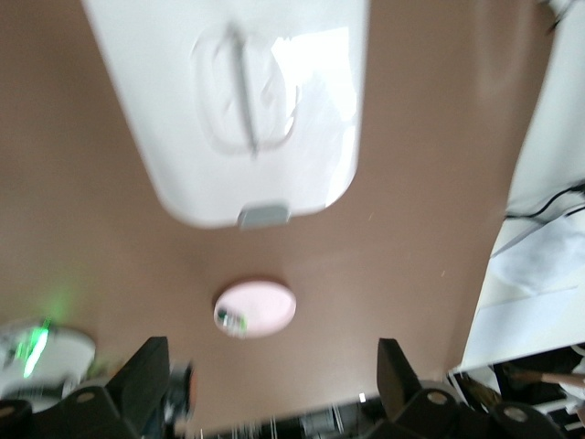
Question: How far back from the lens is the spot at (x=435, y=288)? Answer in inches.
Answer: 34.9 in

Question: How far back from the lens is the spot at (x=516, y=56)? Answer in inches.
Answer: 20.8 in

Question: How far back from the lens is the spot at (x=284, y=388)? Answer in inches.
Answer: 43.6 in

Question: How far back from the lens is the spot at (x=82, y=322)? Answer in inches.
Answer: 29.9 in

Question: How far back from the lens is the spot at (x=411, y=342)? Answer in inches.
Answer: 41.3 in

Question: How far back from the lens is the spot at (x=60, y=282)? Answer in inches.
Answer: 26.6 in

